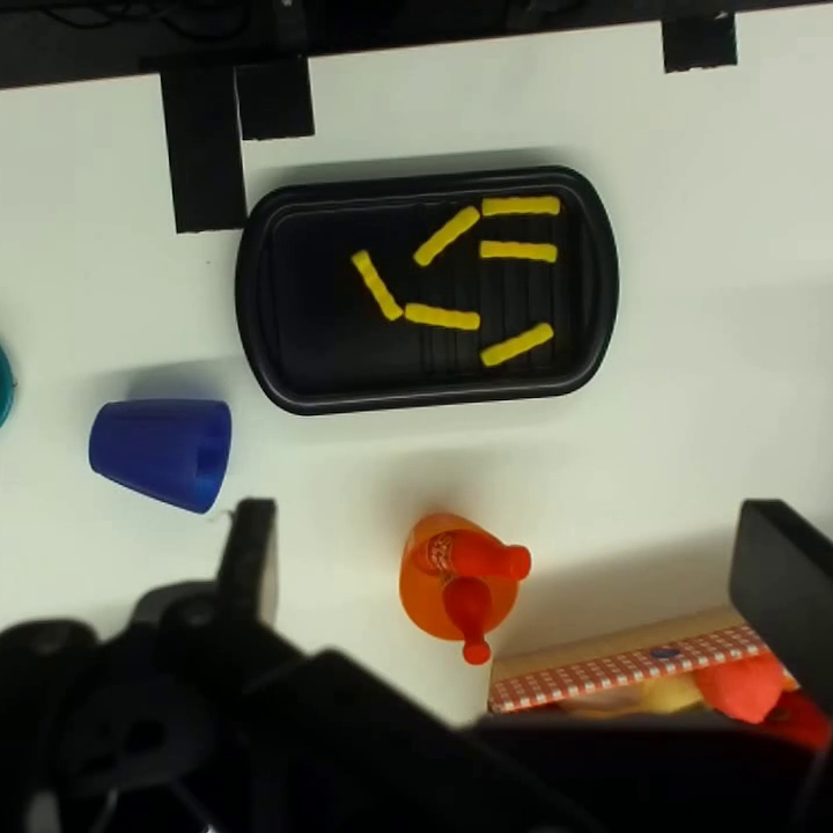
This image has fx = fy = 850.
Were the black tray at [341, 360] and the blue cup placed side by side, the wider one would be the black tray.
Which way the black tray at [341, 360] moves to reach the blue cup, left or right in the image: left.
